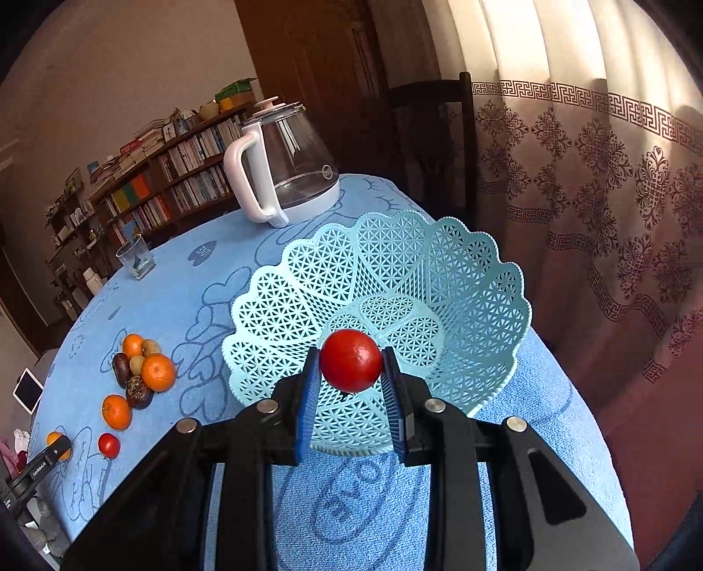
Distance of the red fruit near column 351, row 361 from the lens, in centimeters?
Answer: 10.9
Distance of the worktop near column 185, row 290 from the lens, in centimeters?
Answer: 35.2
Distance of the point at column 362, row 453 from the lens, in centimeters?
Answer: 10.9
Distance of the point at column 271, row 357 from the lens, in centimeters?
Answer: 19.9
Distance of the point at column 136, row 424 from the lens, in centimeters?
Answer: 19.0
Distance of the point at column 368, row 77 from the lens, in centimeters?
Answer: 135.4
